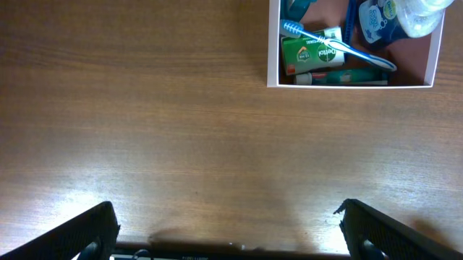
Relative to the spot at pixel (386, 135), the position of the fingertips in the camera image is lower.
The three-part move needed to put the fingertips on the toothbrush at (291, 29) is 3.3 inches to the right, 2.2 inches up and 11.0 inches forward.
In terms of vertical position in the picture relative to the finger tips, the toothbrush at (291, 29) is further up.
